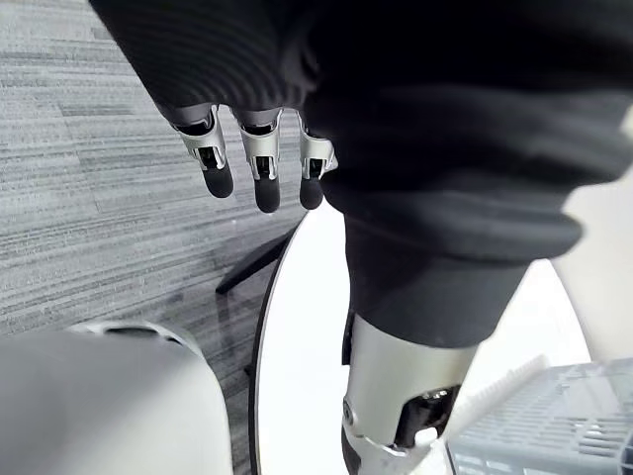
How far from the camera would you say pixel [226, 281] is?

Pixel [226, 281] sits about 664 mm away.

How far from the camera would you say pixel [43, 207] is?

Pixel [43, 207] sits about 549 mm away.

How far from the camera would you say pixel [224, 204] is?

Pixel [224, 204] sits about 728 mm away.

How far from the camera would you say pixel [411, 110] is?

Pixel [411, 110] sits about 48 mm away.

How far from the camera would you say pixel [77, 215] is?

Pixel [77, 215] sits about 573 mm away.

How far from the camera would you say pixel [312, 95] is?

Pixel [312, 95] sits about 65 mm away.

